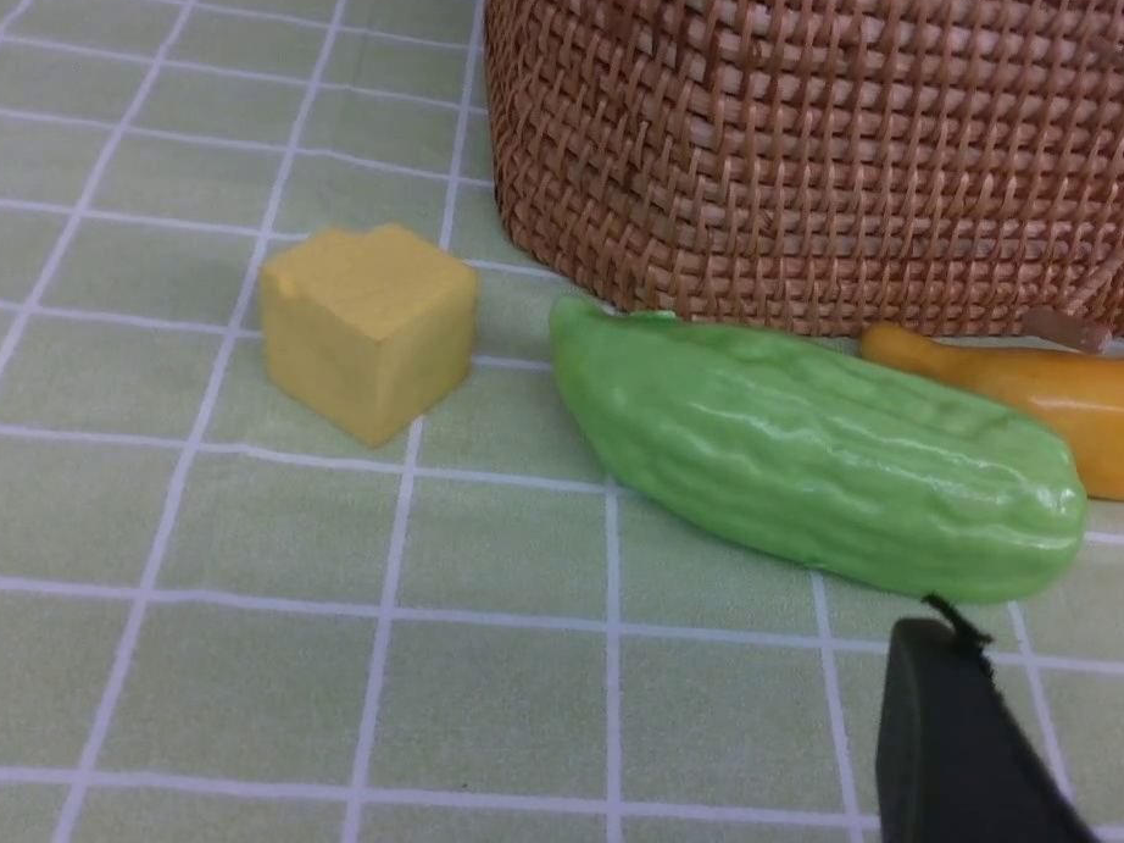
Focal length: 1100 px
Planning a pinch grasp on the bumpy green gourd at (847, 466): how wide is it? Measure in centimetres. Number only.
4.9
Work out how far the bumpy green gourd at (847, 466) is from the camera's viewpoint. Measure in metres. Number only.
0.230
